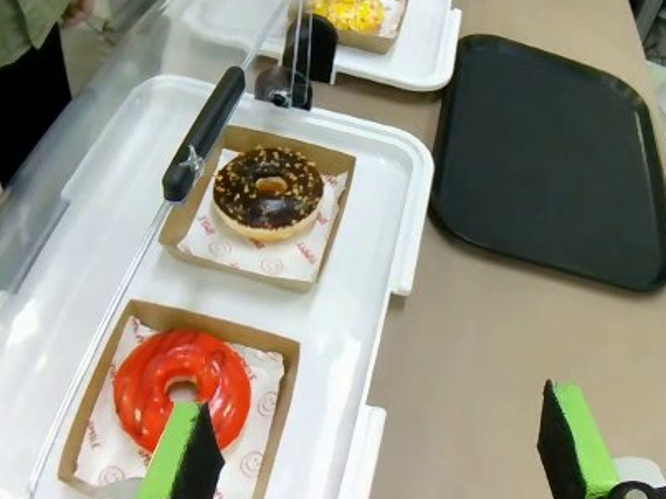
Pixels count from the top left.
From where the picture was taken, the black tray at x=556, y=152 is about 62cm away.
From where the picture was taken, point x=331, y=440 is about 41cm away.
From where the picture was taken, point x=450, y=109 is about 63cm away.
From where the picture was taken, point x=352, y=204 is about 54cm away.
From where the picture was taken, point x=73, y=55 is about 182cm away.
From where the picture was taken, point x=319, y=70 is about 62cm away.
